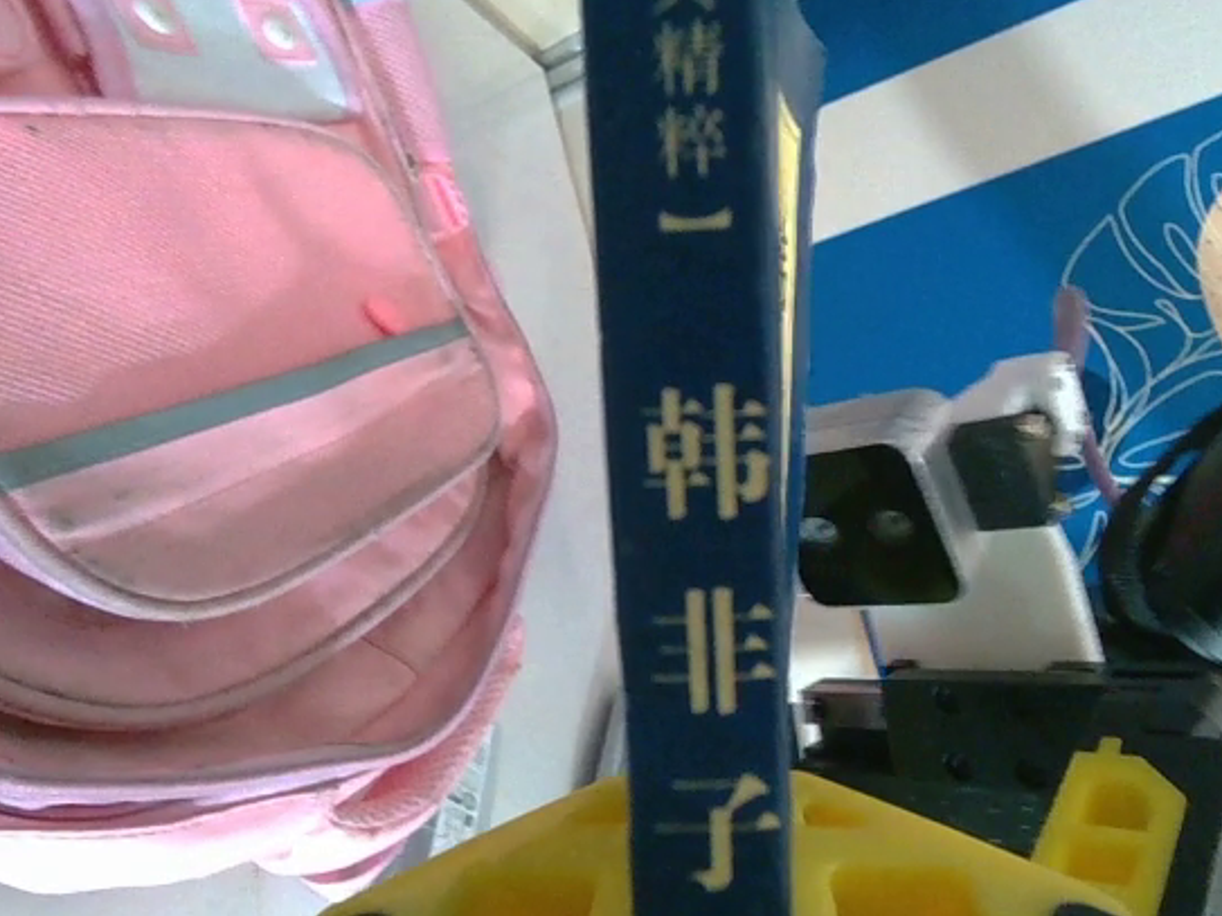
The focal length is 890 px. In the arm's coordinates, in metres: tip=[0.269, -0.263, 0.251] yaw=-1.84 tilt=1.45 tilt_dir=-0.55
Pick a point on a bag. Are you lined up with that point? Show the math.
Bag: at (212, 399)
Going straight down, the gripper lands: left of the image
Offset right in the image ~ -0.002 m
Offset up in the image ~ 0.156 m
Image right, in the arm's axes = (cos(yaw), sin(yaw)) = (cos(-1.84), sin(-1.84)) = (-0.266, -0.964)
Image up, in the arm's axes = (-sin(yaw), cos(yaw)) = (0.964, -0.266)
Move = offset right * image right + offset up * image up = -0.002 * (-0.266, -0.964) + 0.156 * (0.964, -0.266) = (0.151, -0.040) m
Goal = tip + move = (0.269, -0.263) + (0.151, -0.040) = (0.420, -0.303) m
Distance to move = sqrt(0.151**2 + (-0.040)**2) = 0.156 m
Lined up (within 0.02 m)? 0.156 >= 0.02, so no
